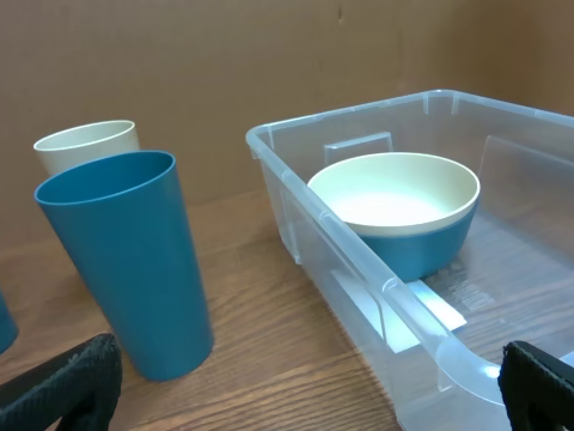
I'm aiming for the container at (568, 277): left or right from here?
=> right
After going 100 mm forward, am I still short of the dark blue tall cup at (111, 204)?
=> Yes
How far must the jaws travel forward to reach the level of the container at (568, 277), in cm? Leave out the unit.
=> 23.1
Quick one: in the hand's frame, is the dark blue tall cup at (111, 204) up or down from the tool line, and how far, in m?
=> down 0.022
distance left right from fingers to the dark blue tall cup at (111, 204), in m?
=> left 0.119
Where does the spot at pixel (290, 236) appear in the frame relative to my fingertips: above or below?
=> Above
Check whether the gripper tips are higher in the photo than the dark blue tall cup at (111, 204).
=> No
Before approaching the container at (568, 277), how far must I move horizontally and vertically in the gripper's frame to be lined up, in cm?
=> right 24.0, down 13.8
